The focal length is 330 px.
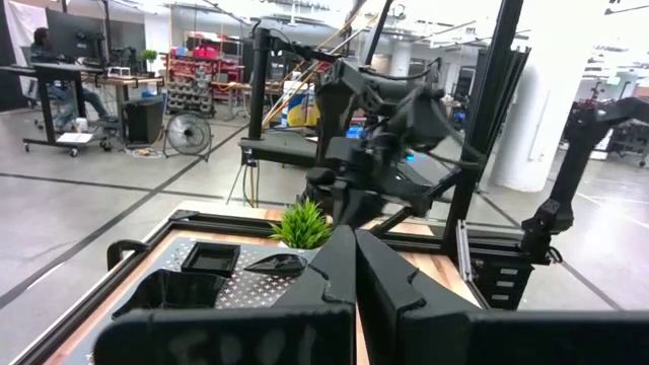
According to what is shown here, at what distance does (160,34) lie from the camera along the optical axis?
407.6 cm

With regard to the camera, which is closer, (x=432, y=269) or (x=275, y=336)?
(x=275, y=336)

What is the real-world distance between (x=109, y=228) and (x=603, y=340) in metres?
2.53

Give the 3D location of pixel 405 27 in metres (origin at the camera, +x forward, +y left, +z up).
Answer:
(4.025, -0.957, 1.942)

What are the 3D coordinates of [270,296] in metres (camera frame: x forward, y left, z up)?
(0.481, 0.084, -0.163)

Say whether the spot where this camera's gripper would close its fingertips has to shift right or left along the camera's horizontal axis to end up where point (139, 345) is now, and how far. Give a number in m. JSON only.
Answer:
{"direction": "left", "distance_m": 0.031}

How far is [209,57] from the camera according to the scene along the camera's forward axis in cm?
392.7

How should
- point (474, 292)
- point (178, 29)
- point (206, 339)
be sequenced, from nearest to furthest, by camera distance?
point (206, 339) < point (474, 292) < point (178, 29)

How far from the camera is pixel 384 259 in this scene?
82mm

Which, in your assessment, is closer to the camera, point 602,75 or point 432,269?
point 432,269

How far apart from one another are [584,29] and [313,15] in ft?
9.22

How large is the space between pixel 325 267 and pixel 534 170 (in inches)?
164.52

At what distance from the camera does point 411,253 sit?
697 mm

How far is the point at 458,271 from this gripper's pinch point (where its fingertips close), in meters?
0.63

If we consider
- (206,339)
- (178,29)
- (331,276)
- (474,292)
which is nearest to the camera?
(206,339)

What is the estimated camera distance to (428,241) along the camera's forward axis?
2.423 ft

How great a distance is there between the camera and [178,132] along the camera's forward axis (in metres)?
3.58

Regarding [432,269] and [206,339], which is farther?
[432,269]

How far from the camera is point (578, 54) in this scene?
3.11 metres

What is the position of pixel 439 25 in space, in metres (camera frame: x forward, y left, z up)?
(4.087, -1.405, 2.001)

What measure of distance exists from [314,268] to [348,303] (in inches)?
0.62

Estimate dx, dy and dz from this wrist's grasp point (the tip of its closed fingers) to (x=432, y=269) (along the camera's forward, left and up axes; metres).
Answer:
(0.548, -0.201, -0.149)

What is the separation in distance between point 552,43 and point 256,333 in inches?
160.40

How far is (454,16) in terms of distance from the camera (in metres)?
4.06

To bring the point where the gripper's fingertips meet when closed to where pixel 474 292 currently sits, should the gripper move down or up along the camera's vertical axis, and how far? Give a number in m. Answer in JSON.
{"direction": "down", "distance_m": 0.179}

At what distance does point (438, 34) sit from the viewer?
410.5cm
